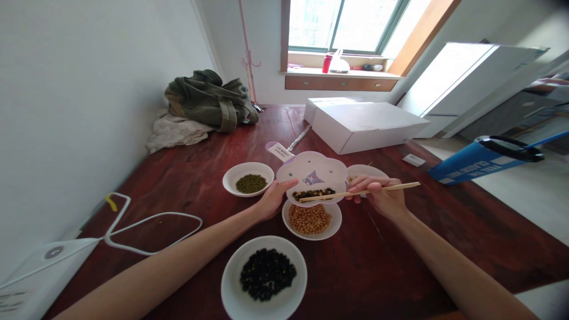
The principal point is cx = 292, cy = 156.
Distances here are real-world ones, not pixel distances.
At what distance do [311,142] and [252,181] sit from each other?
0.983 feet

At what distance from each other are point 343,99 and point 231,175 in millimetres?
636

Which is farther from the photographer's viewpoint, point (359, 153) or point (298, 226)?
point (359, 153)

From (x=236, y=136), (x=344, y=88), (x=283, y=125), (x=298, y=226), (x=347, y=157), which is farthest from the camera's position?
(x=344, y=88)

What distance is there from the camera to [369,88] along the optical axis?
1.864m

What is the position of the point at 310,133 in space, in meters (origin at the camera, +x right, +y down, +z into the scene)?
(0.079, -0.133, 0.602)

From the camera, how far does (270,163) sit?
45.2 centimetres

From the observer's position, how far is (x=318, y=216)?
0.310 meters

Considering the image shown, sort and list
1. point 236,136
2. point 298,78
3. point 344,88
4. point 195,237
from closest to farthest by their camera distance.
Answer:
point 195,237 < point 236,136 < point 298,78 < point 344,88

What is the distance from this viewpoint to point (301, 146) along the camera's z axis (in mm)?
528

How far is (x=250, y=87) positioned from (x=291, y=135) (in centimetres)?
124.8

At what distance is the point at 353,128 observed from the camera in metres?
0.424

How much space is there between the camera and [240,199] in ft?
1.163

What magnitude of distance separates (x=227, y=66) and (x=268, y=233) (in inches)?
67.21

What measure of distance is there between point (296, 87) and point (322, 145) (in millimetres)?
1515

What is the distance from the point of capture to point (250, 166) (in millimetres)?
378

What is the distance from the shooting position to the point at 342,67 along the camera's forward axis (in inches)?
64.72

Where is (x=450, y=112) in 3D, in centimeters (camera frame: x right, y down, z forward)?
(197.7, -74.9, 175.0)

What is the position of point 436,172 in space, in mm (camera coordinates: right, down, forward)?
(454, 60, 440)

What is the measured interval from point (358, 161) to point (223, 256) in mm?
472

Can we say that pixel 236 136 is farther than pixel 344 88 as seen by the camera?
No

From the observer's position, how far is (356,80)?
67.56 inches

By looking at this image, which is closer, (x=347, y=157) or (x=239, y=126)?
(x=347, y=157)
